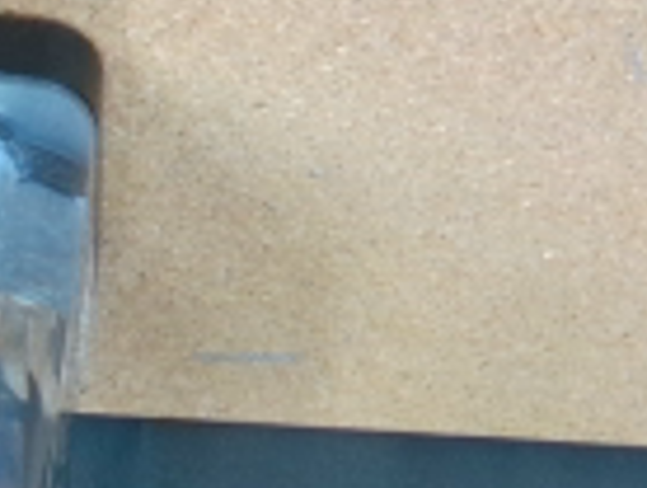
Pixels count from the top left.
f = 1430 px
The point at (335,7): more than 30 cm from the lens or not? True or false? True
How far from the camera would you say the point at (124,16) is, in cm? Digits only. 46.4
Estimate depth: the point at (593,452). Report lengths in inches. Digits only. 24.9
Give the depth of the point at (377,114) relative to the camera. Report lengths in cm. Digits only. 49.5
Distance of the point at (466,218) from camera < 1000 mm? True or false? True
